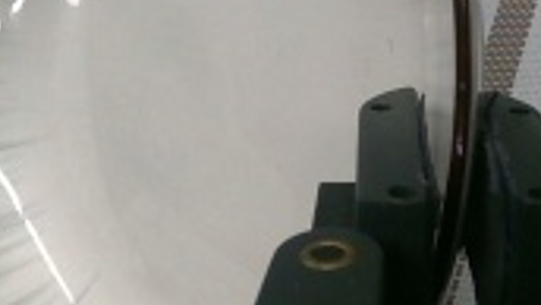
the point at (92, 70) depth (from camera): 18.9 cm.
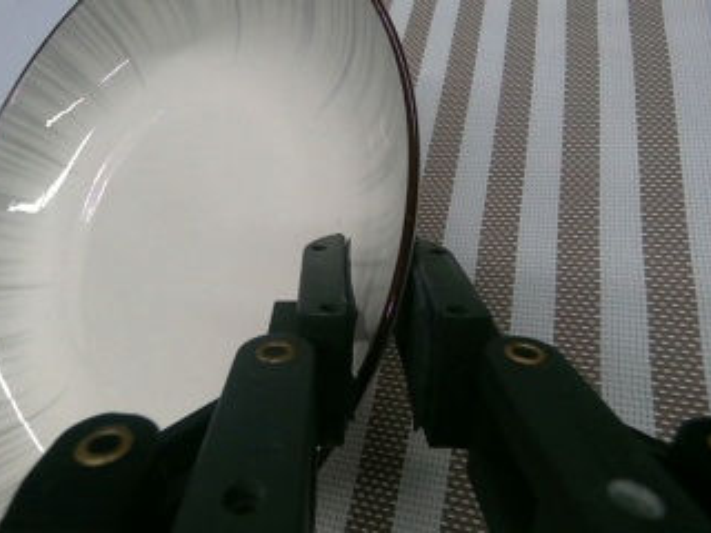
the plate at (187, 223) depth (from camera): 16.2 cm.
